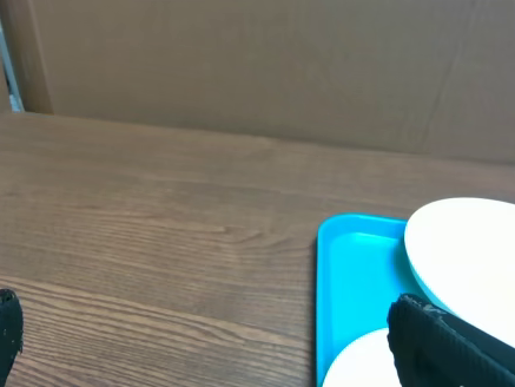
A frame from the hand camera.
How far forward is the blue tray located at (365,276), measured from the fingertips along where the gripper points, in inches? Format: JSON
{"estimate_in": 7.7}

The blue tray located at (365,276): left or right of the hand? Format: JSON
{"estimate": "right"}

